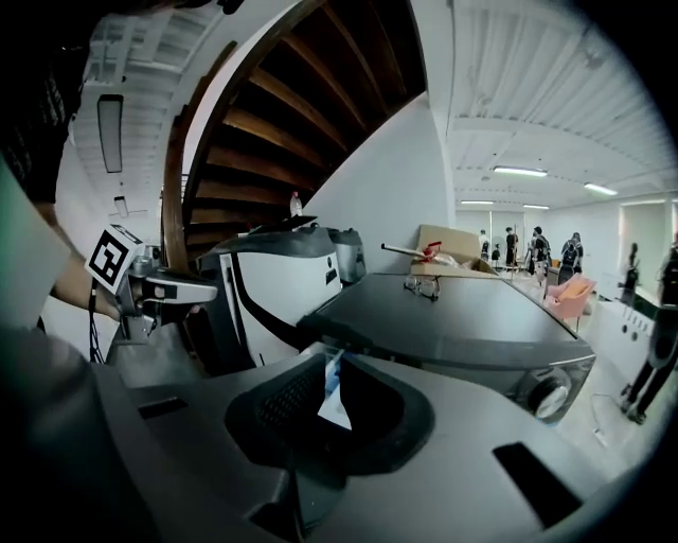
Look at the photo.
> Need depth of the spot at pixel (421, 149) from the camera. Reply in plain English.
120 cm, roughly.
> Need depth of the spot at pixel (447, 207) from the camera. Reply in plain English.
128 cm, roughly.
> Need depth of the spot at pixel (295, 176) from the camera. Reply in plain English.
139 cm, roughly.
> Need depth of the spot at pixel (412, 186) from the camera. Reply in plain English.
134 cm, roughly.
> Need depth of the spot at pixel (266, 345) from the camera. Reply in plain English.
59 cm, roughly.
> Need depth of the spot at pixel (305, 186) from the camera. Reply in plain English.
155 cm, roughly.
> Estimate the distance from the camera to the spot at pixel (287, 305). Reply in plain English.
The depth is 56 cm.
